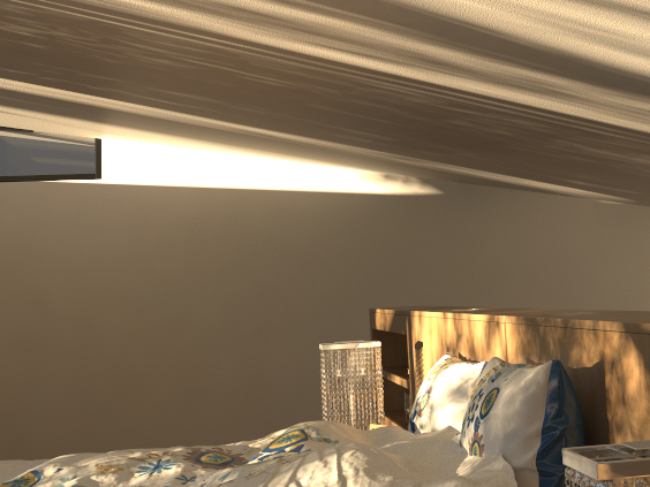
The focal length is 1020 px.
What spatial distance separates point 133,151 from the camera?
7.53m

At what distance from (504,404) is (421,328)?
2060 mm

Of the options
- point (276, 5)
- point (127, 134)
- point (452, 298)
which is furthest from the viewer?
point (452, 298)

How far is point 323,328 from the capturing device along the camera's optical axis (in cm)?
759

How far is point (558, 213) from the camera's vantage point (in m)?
7.81

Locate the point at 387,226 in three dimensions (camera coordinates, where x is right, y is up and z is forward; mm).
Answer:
(474, 131, 7679)

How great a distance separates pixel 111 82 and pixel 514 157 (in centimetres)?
250

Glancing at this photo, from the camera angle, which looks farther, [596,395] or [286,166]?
[286,166]

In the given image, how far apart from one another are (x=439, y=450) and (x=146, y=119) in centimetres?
441

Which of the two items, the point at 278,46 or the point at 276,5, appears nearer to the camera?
the point at 276,5

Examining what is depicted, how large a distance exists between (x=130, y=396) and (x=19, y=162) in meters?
1.87

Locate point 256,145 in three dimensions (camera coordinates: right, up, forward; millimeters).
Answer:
(-472, 680, 7077)

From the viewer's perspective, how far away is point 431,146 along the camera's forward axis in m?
6.32

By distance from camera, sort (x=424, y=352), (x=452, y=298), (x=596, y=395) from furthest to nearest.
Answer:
(x=452, y=298) > (x=424, y=352) > (x=596, y=395)

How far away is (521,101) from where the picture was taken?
480cm

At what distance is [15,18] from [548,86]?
2320 mm

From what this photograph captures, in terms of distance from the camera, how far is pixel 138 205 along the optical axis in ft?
24.7

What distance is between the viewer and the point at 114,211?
7498 millimetres

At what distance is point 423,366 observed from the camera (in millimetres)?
4274

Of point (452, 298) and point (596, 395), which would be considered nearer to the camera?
point (596, 395)

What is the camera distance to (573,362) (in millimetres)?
2389

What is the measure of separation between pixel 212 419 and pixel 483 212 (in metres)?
2.52

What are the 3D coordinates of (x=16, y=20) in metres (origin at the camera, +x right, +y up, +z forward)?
(-1.31, 0.96, 4.41)
